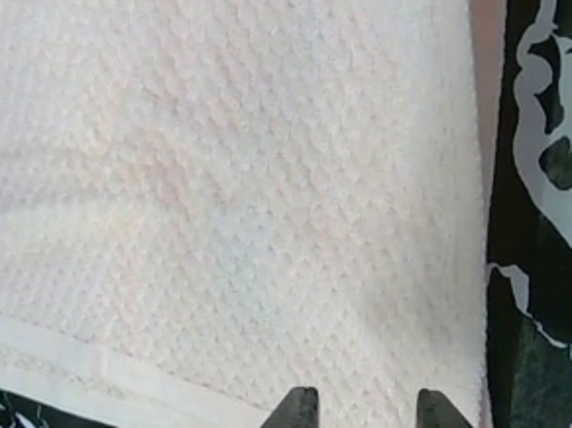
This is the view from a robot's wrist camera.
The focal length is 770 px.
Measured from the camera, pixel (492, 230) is sixteen centimetres away.
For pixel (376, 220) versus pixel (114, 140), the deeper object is pixel (114, 140).
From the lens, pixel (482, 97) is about fifteen centimetres away.
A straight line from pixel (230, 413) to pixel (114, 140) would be eight centimetres long.
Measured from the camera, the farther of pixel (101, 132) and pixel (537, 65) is pixel (101, 132).
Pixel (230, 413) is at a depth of twenty-one centimetres.
